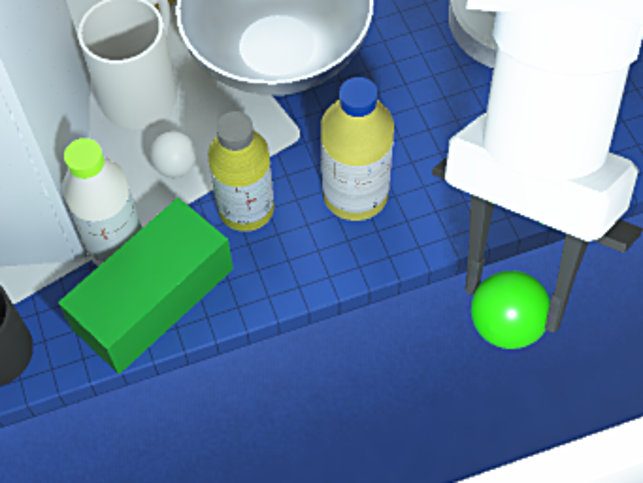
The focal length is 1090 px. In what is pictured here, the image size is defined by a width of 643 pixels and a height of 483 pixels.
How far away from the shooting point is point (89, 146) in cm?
86.3

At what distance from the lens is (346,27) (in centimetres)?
108.1

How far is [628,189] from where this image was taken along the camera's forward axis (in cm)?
66.3

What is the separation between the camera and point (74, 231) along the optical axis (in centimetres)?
94.1

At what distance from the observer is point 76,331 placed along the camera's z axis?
934 millimetres
